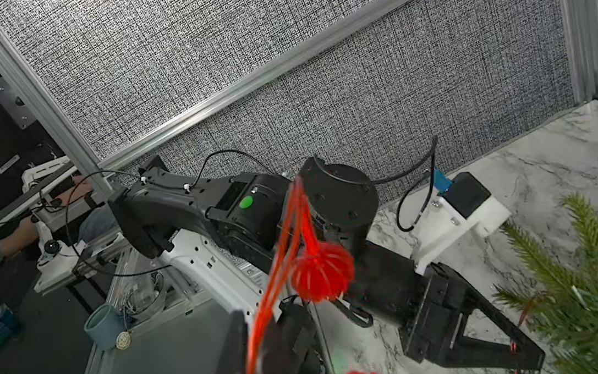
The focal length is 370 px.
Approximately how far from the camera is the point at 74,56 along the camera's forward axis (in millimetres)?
658

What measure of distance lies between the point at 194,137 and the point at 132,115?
13.9 centimetres

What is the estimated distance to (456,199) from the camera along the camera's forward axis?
357 mm

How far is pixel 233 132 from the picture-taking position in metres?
0.80

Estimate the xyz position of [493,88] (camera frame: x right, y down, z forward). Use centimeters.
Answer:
(43.1, -21.2, 87.2)

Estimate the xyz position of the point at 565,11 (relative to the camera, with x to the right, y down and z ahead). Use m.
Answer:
(0.554, -0.349, 0.810)

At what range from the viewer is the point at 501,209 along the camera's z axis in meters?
0.35

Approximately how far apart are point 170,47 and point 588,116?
2.925ft

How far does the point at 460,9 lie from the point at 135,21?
25.96 inches

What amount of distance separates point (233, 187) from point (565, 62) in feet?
2.77

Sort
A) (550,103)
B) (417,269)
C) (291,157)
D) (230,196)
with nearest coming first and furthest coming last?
1. (417,269)
2. (230,196)
3. (291,157)
4. (550,103)

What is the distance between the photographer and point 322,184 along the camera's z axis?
1.043 ft

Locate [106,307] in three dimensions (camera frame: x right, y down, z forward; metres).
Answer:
(-0.510, 0.292, 0.966)

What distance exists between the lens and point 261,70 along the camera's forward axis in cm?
73.6

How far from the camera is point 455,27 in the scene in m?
0.78

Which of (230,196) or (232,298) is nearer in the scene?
(230,196)

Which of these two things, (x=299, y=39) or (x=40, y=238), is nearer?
(x=299, y=39)

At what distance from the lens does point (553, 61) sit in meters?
0.87

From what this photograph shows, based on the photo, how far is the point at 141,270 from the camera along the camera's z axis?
1065mm

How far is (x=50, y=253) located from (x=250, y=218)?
1305mm

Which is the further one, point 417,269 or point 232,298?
point 232,298

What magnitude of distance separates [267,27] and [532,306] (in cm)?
58.2

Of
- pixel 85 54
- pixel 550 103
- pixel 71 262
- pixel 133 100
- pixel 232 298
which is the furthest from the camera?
pixel 71 262
